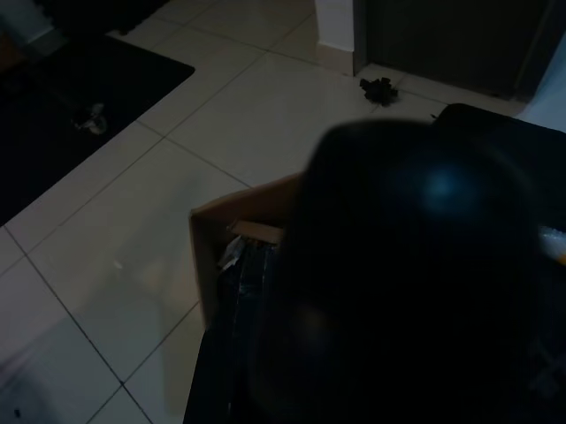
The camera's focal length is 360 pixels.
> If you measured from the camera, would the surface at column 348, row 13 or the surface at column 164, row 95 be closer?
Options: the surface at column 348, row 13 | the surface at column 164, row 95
the surface at column 348, row 13
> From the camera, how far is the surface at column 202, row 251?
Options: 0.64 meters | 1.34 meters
0.64 meters
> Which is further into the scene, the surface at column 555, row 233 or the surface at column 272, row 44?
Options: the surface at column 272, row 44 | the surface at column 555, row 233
the surface at column 272, row 44
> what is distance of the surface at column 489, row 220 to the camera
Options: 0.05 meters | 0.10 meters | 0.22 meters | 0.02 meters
0.10 meters
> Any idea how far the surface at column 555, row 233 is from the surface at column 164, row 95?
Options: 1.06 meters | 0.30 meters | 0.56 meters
1.06 meters
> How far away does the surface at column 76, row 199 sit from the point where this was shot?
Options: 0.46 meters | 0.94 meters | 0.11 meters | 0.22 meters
0.94 meters
